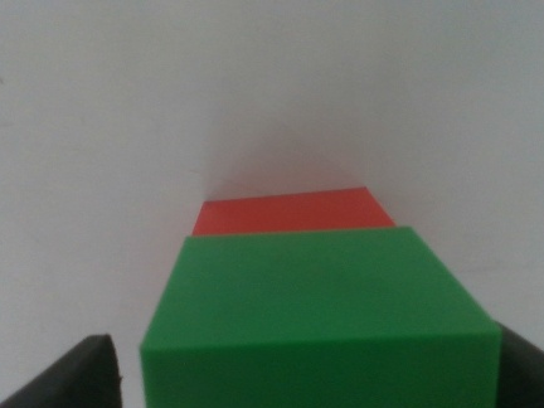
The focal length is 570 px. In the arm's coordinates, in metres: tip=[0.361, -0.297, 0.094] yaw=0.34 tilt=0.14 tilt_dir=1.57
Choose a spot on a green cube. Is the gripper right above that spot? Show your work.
Green cube: at (321, 345)
Where the gripper would land: (288, 273)
Gap right in the image ≈ 0.001 m
Gap up in the image ≈ 0.021 m (measured parallel to the ground, though from here the point appears below the landing spot)
Image right, in the arm's axes = (cos(yaw), sin(yaw)) = (cos(0.34), sin(0.34)) = (0.943, 0.333)
Image up, in the arm's axes = (-sin(yaw), cos(yaw)) = (-0.333, 0.943)
Move = gap right · image right + gap up · image up = 0.001 · (0.943, 0.333) + 0.021 · (-0.333, 0.943) = (-0.006, 0.020) m
Goal = tip + move = (0.361, -0.297) + (-0.006, 0.020) = (0.355, -0.277) m
Distance to move = √((-0.006)² + 0.020²) = 0.021 m
Lined up (within 0.02 m)? 0.021 ≥ 0.02, so no
